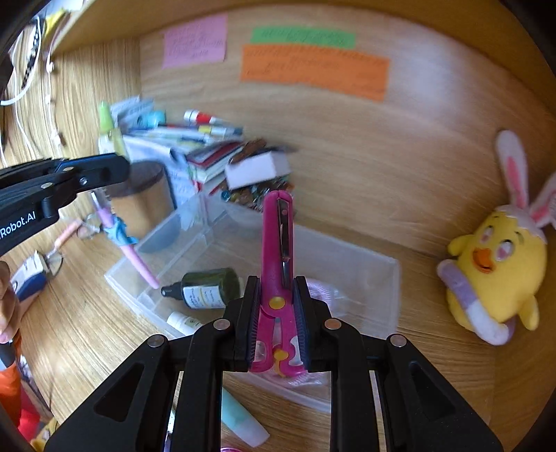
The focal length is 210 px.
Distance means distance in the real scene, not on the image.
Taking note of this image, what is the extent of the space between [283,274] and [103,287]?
0.904 feet

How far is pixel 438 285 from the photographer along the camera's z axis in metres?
0.26

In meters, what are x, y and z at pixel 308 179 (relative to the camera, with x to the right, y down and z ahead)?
(0.054, -0.081, 0.328)

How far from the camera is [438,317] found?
21.8 cm

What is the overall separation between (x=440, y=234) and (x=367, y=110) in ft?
0.75

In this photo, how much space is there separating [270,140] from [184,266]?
22.4cm

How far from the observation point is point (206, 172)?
10.52 inches

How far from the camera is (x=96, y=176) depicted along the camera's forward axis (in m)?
0.09

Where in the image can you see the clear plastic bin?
(365, 275)

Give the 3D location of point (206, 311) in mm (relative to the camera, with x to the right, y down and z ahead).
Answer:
(-73, 89, 217)

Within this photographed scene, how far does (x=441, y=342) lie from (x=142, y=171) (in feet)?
1.48

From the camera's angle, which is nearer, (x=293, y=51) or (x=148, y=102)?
(x=293, y=51)

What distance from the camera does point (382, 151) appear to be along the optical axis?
0.832ft

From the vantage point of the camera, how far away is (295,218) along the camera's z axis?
36.5 centimetres

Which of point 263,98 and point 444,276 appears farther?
point 263,98

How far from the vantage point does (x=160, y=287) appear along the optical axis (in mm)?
231

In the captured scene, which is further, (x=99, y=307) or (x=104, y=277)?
(x=104, y=277)

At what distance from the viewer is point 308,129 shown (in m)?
0.28
